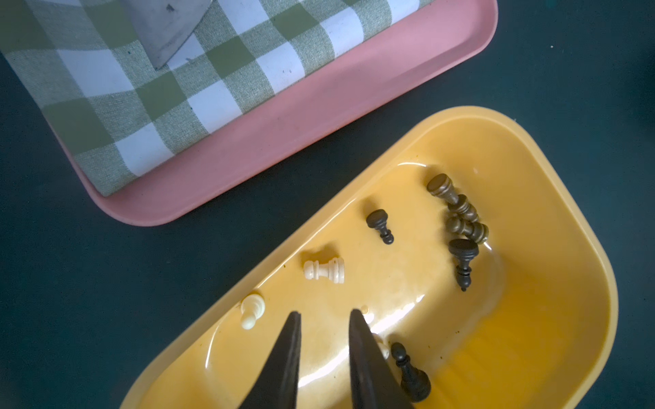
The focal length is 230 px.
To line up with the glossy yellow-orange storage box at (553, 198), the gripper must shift right.
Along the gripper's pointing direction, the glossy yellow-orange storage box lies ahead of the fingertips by 4.9 cm.
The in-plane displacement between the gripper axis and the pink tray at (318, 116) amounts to 0.4 cm to the left and 6.4 cm up.
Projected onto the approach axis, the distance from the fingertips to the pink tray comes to 10.2 cm.
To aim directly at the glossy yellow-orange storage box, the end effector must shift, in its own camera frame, up.
